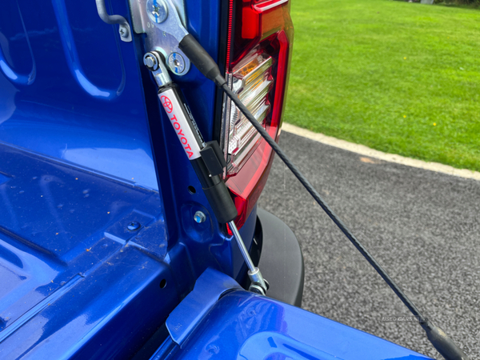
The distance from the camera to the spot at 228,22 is 0.494 m.
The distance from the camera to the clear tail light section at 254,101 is 0.614 m.
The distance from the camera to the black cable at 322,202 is 0.564 m.
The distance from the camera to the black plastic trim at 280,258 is 0.791 m.
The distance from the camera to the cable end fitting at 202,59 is 0.500 m.
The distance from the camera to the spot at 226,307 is 0.585 m.
